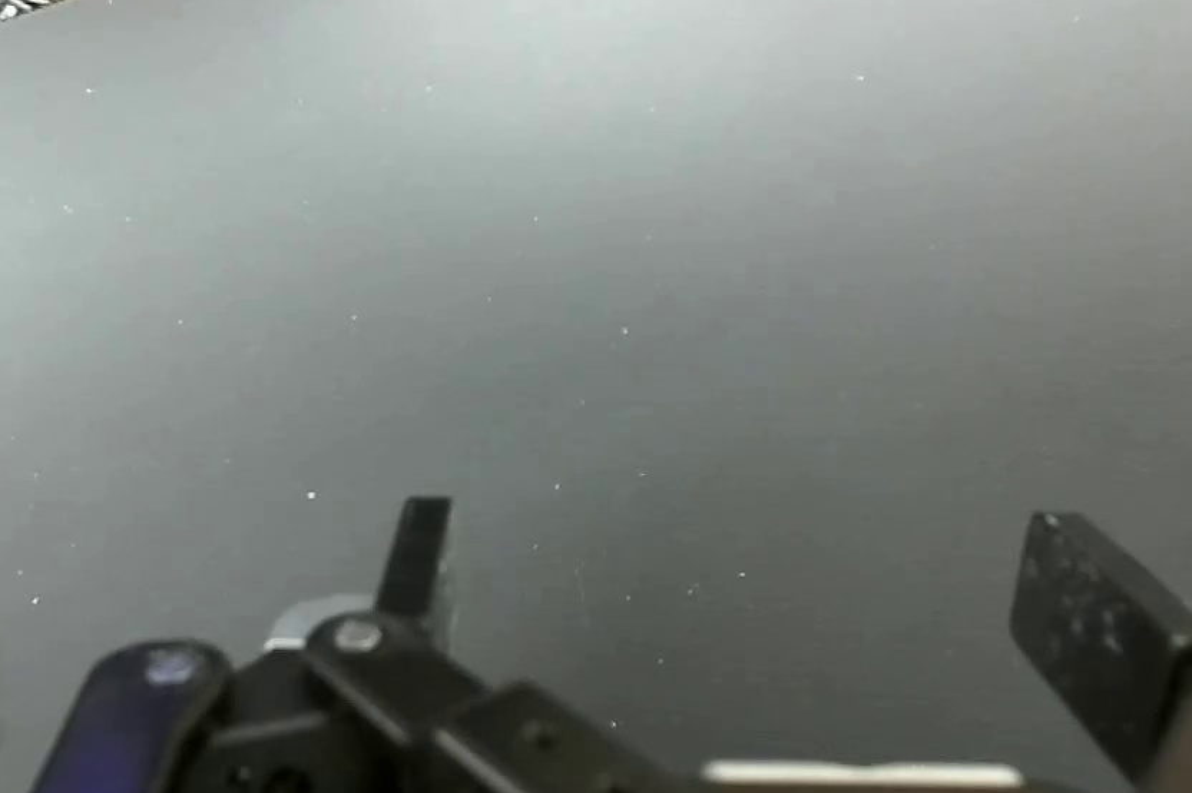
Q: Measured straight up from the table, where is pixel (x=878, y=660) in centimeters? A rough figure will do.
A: 0 cm.
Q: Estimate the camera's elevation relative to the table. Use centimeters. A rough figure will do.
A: 43 cm.
